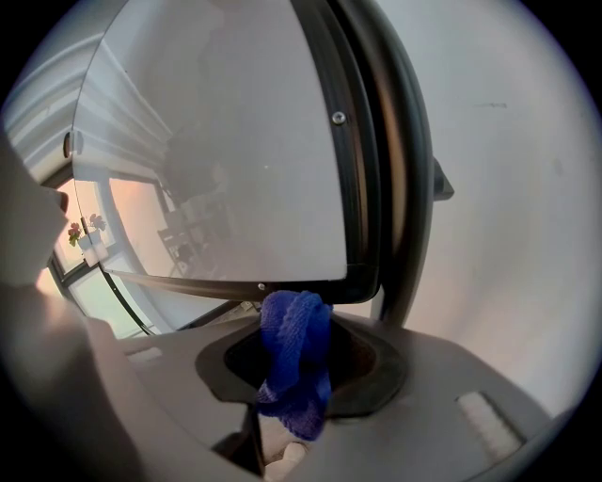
Any bunched blue cloth in view? Format: JSON -> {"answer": true}
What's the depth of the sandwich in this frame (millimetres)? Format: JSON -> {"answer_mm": null}
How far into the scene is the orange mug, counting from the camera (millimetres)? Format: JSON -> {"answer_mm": null}
In three-dimensional space, how far apart are the spot at (353, 200) and the spot at (235, 309) (millimetres)? Format: JSON -> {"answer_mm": 1537}
